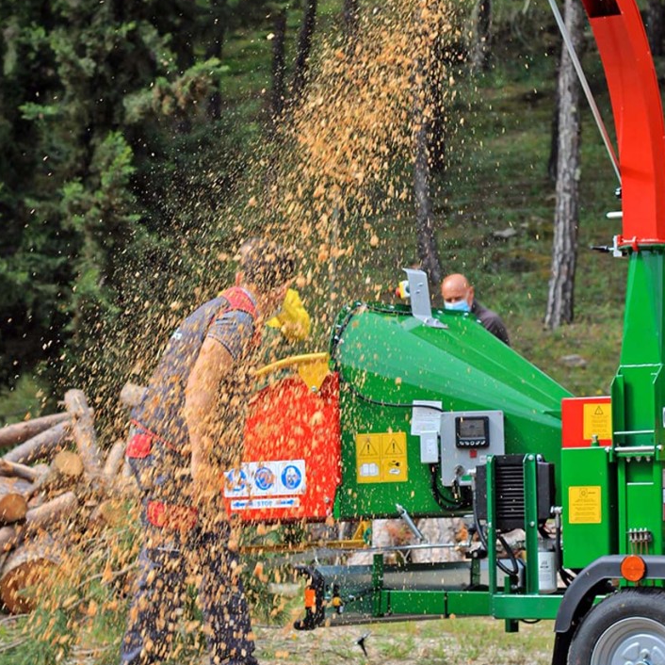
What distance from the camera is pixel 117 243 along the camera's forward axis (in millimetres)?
28893

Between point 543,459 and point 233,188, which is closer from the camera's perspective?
point 543,459

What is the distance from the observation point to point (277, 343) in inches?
543

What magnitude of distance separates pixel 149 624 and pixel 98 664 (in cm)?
258

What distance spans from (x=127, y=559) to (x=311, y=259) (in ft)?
13.4

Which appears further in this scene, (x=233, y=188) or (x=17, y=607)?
(x=233, y=188)

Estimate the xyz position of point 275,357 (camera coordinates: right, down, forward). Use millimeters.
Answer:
(-281, 123, 13892)

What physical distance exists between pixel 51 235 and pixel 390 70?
41.9ft

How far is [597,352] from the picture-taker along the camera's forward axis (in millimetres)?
38585

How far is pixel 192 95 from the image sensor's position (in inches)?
1128

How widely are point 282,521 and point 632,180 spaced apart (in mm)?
2559

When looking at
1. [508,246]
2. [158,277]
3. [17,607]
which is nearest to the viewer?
[17,607]

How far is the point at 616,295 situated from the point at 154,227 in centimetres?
1632

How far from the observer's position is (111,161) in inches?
1159

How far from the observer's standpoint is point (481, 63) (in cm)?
4556

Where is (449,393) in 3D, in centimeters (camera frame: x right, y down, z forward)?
(54, 28, 1288)

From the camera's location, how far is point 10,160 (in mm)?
32189

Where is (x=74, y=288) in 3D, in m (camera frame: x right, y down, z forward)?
(-2.53, -0.43, 27.72)

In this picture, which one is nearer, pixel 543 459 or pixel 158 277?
pixel 543 459

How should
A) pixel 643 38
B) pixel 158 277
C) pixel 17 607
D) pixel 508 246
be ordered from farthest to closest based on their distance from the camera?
pixel 508 246 > pixel 158 277 > pixel 17 607 > pixel 643 38

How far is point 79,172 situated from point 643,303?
762 inches

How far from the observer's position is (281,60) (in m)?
29.4

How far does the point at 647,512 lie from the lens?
36.6 feet
